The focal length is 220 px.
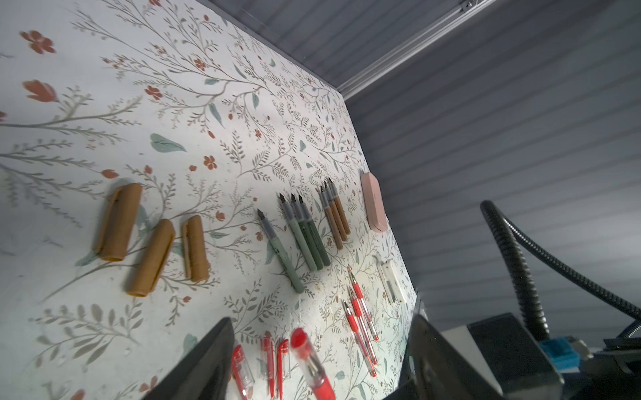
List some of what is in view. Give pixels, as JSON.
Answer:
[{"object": "cap", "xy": [307, 351]}]

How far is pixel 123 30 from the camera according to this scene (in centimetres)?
22.1

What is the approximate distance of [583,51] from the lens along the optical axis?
548 millimetres

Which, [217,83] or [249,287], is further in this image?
[217,83]

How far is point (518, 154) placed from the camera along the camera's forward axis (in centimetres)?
62.9

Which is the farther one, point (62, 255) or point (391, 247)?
point (391, 247)

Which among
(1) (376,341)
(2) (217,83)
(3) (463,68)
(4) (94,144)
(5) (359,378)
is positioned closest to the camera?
(4) (94,144)

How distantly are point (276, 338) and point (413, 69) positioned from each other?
797mm

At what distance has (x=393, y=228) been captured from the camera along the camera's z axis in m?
0.817

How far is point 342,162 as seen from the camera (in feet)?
1.940

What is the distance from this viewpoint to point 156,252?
0.177m

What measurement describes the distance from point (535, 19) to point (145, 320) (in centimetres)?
95.5

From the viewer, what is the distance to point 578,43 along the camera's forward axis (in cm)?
55.0

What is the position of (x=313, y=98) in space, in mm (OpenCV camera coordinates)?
(-15, -240, 566)

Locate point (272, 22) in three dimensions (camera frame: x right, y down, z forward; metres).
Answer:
(-0.099, -0.344, 0.462)

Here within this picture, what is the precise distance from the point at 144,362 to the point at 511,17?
3.151 feet

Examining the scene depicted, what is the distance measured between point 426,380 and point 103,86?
293 millimetres

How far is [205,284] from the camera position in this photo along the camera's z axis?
0.211 meters
